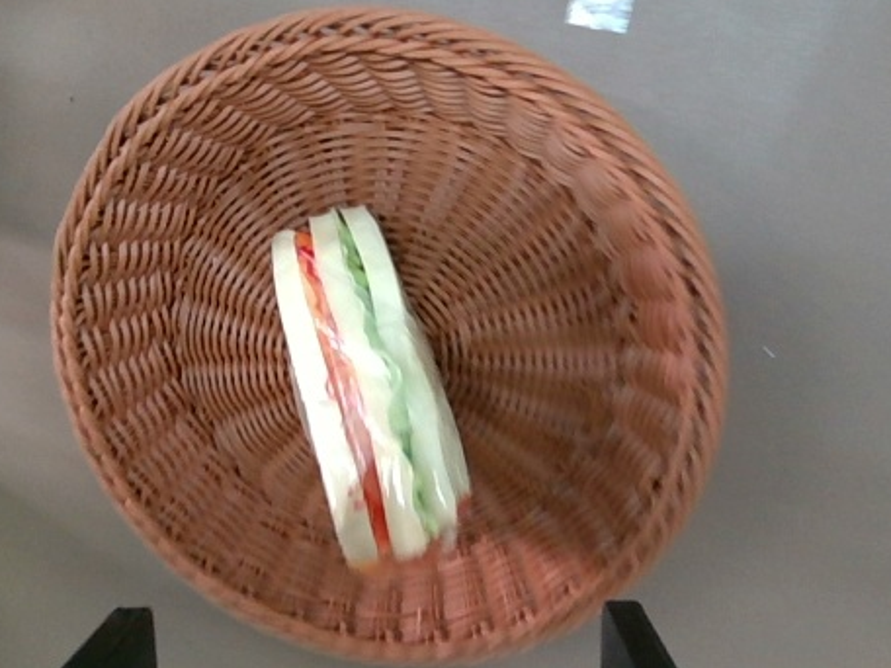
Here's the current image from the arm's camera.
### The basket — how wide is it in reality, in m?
Approximately 0.290 metres.

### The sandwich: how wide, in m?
The sandwich: about 0.056 metres.

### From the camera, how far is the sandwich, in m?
It's roughly 0.288 metres from the lens.

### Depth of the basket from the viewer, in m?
The basket sits about 0.293 metres away.

